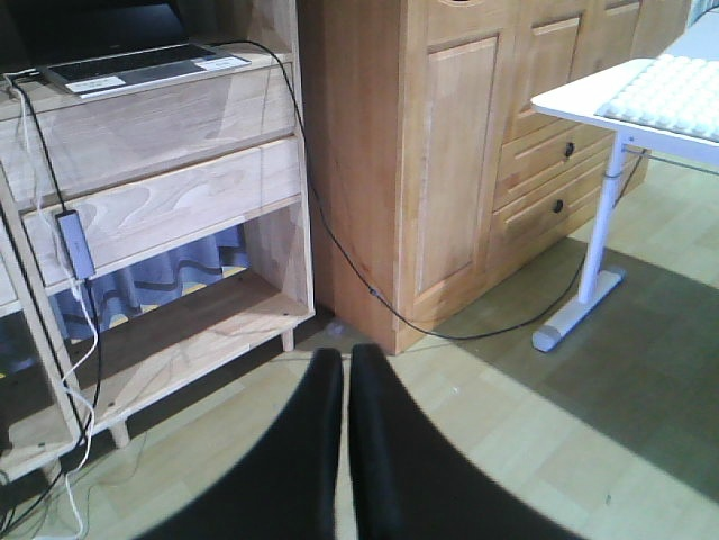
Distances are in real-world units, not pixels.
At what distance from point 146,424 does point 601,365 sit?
112.3 centimetres

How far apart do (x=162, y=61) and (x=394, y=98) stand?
451 mm

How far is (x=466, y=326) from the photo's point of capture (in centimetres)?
156.6

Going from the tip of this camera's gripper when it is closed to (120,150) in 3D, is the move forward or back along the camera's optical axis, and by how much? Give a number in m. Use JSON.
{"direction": "forward", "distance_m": 0.832}

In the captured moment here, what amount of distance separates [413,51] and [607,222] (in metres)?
0.741

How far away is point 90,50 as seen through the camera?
40.46 inches

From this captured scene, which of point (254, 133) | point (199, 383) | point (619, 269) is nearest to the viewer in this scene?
point (254, 133)

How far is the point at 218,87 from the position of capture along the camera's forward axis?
103.1cm

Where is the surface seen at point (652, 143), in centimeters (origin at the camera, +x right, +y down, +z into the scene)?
(57.9, -19.7, 106.1)

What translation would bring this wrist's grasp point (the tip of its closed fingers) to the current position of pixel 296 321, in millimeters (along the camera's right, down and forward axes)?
(-132, 161, 1309)

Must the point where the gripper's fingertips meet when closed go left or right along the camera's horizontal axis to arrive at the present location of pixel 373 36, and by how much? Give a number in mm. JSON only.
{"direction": "right", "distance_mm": 52}

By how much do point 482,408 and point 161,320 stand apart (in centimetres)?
82.8

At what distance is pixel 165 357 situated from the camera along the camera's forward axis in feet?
4.285

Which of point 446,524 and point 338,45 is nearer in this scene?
point 446,524

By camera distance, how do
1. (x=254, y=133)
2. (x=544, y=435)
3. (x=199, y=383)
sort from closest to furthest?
(x=254, y=133) → (x=544, y=435) → (x=199, y=383)

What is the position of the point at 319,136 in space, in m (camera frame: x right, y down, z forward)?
(-0.068, -0.271, 1.360)

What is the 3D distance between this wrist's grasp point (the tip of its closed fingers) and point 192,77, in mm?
918

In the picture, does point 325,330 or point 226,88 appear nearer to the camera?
point 226,88

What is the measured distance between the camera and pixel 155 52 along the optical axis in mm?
1063

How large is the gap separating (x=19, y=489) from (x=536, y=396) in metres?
1.150

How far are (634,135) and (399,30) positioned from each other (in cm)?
49.3

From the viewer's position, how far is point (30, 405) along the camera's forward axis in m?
1.180

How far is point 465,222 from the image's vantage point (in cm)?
146.4

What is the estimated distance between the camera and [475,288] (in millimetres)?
1647

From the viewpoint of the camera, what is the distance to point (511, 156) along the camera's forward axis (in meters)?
1.509

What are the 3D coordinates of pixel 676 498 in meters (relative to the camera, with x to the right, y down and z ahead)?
(0.654, 0.499, 1.106)

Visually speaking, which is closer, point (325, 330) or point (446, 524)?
point (446, 524)
